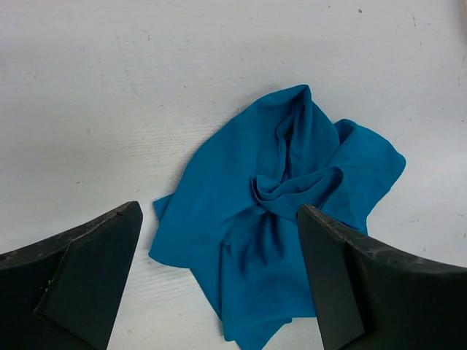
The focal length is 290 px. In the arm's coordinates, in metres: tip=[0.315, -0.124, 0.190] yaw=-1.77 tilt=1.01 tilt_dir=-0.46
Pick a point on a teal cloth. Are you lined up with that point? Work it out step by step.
Teal cloth: at (279, 157)
Spot straight below the gripper: (167, 205)
Error right in the image ≈ 0.122 m
Error up in the image ≈ 0.053 m
Image right, in the arm's axes = (cos(yaw), sin(yaw)) = (cos(-1.77), sin(-1.77)) = (-0.198, -0.980)
Image up, in the arm's axes = (-sin(yaw), cos(yaw)) = (0.980, -0.198)
Move = error right · image right + error up · image up = 0.122 · (-0.198, -0.980) + 0.053 · (0.980, -0.198) = (0.028, -0.130) m
Target = tip + move = (0.315, -0.124) + (0.028, -0.130) = (0.343, -0.254) m
Distance to move = √(0.028² + (-0.130)²) = 0.133 m
Lined up (within 0.02 m)? 0.133 ≥ 0.02, so no
